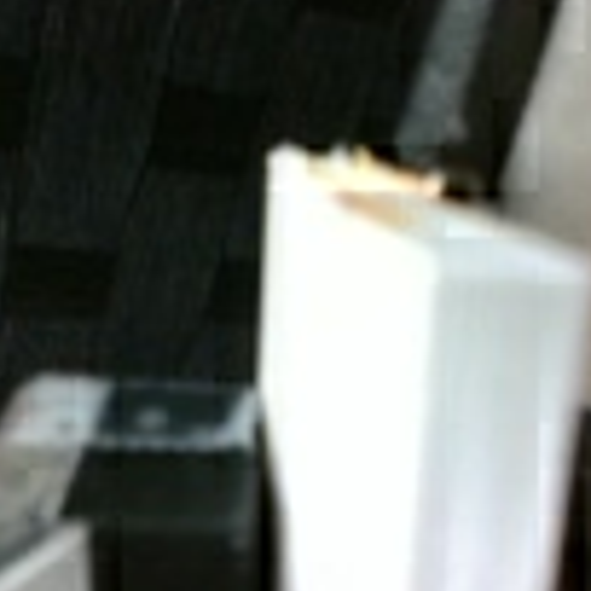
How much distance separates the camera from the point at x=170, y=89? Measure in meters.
approximately 0.276 m
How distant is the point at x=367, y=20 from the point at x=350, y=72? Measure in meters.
approximately 0.017 m
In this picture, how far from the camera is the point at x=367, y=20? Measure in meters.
approximately 0.287 m
